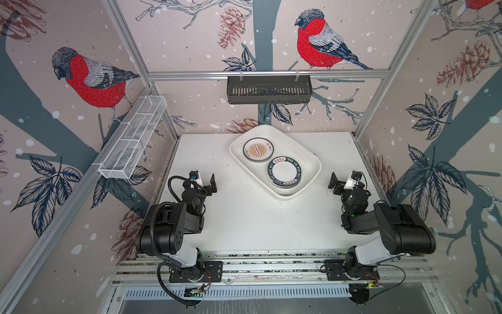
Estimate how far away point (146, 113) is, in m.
0.900
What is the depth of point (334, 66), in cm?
94.1
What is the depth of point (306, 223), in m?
0.877
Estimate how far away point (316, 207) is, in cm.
91.8
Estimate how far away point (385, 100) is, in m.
1.018
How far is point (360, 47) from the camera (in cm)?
87.8
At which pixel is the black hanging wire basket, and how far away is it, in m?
(241, 89), 0.957 m
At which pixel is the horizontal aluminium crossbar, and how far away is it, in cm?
(226, 76), 92.0 cm
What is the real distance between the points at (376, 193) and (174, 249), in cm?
96.1
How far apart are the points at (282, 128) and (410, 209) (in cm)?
82.0
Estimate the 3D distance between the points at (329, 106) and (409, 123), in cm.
41.0
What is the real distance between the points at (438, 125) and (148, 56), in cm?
123.9
